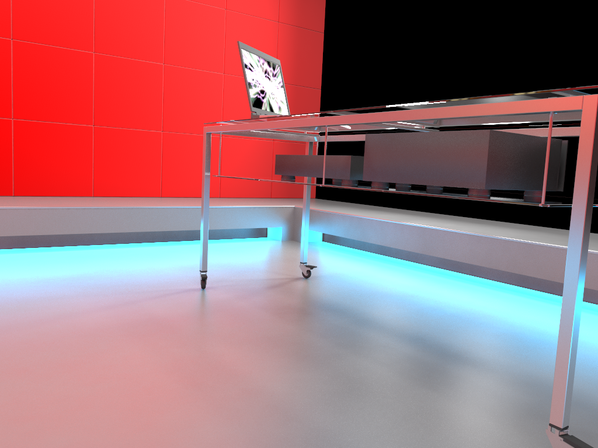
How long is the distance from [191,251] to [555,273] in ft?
6.41

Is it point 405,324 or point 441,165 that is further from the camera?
point 405,324

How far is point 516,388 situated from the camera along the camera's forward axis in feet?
4.28

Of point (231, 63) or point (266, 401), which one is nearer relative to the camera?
point (266, 401)

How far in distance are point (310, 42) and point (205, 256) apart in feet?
9.99

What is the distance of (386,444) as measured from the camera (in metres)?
1.00

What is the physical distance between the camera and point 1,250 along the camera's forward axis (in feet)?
9.26

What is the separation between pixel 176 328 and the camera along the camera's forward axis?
1642 mm

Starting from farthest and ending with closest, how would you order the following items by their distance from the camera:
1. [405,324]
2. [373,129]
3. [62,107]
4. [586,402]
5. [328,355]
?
[62,107]
[373,129]
[405,324]
[328,355]
[586,402]

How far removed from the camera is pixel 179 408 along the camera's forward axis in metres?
1.11

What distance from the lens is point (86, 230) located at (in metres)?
2.92

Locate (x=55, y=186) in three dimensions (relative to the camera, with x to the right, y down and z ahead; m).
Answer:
(-1.66, -0.25, 3.54)

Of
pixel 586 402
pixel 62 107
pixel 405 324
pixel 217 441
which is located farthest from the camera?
pixel 62 107

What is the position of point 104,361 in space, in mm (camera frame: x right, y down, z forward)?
(-506, 358, 1348)

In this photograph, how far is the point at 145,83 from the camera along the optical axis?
12.5 feet

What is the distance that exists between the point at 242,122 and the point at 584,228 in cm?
131

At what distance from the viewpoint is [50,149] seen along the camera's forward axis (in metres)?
3.49

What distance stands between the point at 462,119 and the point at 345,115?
35 centimetres

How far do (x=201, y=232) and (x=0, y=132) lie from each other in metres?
1.99

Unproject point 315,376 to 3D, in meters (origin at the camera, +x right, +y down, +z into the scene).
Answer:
(0.04, 0.39, 1.32)

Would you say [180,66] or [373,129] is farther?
[180,66]

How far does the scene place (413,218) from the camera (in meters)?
3.21

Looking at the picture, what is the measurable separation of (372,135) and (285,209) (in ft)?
7.14
